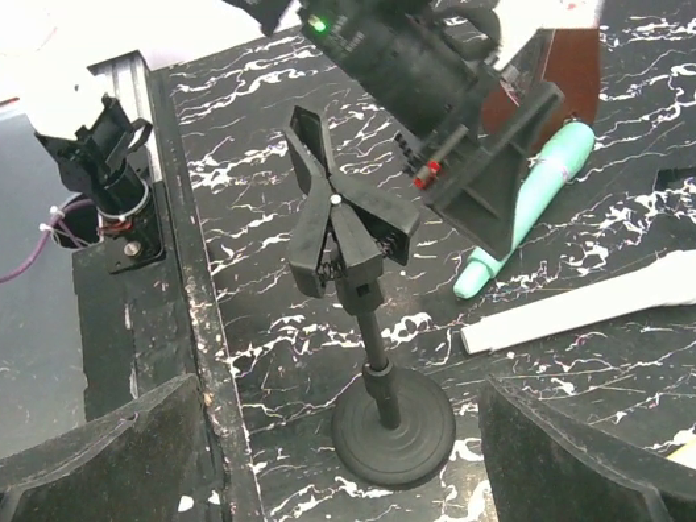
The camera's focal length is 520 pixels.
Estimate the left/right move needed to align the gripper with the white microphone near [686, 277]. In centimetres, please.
29.5 centimetres to the right.
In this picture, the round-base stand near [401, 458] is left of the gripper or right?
Right.
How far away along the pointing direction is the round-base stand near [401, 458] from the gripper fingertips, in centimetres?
~11.3 centimetres.
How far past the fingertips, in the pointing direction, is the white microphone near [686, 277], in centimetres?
~23.0 centimetres.
